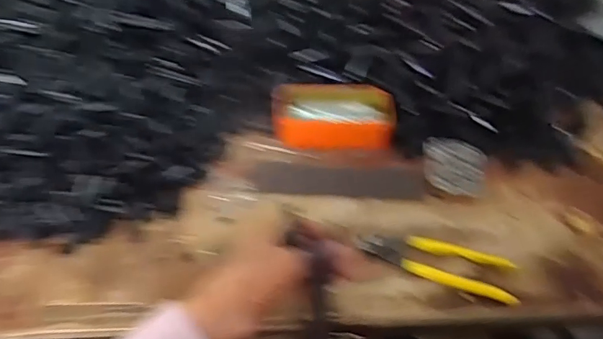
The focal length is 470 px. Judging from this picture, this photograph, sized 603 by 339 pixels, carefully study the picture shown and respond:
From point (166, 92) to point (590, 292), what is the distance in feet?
1.833

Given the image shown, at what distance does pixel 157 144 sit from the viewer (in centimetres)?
58.1

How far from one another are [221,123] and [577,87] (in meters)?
0.549

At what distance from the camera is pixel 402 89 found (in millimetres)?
636

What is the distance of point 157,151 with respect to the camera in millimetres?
578

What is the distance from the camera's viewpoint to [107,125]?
577 mm

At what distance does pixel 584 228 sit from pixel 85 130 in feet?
2.004

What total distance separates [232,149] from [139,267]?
7.87 inches

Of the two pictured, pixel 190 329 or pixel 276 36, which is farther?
pixel 276 36

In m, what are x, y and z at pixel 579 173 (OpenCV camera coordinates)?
(0.353, 0.005, 0.595)

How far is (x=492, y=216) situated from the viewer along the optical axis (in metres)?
0.556

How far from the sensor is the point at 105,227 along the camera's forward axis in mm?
533

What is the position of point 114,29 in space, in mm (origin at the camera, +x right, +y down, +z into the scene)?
(-266, -199, 665)

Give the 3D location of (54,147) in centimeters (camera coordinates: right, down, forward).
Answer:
(-30.1, -2.7, 56.9)

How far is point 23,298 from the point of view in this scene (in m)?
0.478

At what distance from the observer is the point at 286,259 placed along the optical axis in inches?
15.25

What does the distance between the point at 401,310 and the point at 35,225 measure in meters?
0.419

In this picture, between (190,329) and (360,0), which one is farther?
(360,0)

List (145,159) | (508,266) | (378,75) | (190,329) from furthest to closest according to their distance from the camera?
(378,75)
(145,159)
(508,266)
(190,329)

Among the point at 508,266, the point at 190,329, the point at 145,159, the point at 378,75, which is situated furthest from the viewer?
the point at 378,75

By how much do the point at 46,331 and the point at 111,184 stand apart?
0.170m

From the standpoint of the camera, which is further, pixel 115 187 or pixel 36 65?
pixel 36 65

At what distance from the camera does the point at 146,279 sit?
0.499m
